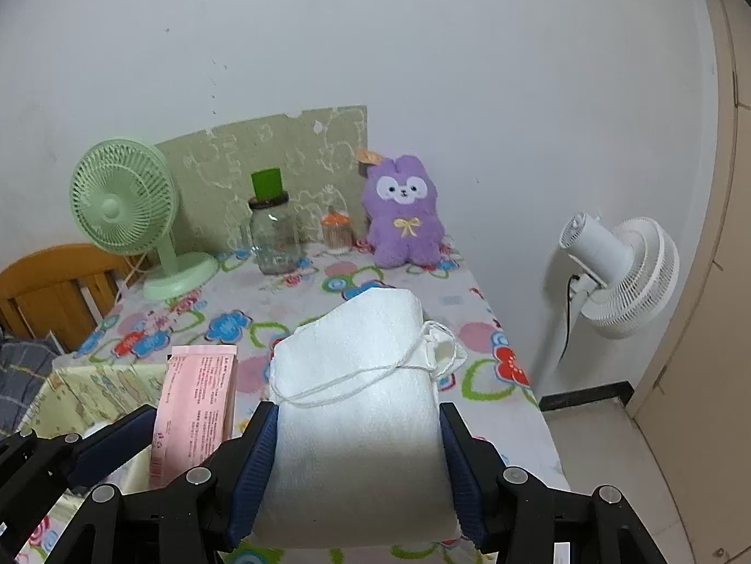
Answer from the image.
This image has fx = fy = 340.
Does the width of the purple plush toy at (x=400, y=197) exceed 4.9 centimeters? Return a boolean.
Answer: True
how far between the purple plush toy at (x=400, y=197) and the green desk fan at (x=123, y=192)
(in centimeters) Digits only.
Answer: 46.9
